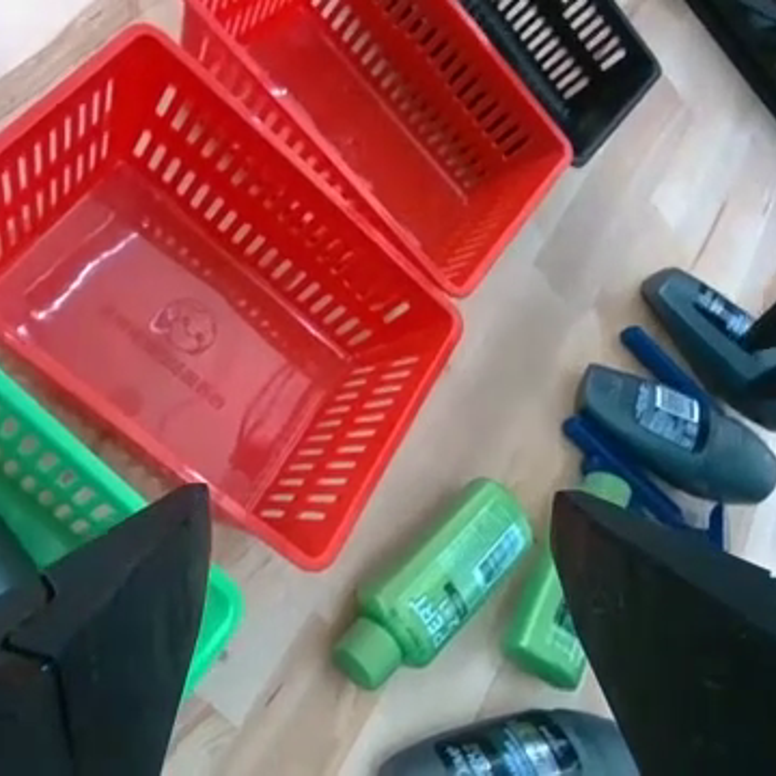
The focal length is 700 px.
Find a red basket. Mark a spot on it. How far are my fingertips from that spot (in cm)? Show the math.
Where the fingertips would meet: at (385, 516), depth ≈ 11.0 cm
Red basket: at (134, 246), depth ≈ 26.4 cm
Forward = object depth - fingertip depth = 26.4 - 11.0 = 15.4 cm
Right of the fingertips ≈ -8.1 cm
Down from the fingertips ≈ -7.5 cm
Straight-line distance = √(forward² + right² + down²) = √(15.4² + (-8.1)² + (-7.5)²) = 18.9 cm
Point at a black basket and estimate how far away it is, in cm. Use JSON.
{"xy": [576, 52], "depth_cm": 38.2}
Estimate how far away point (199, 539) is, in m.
0.096
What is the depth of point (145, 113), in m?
0.248
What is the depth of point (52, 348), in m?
0.242
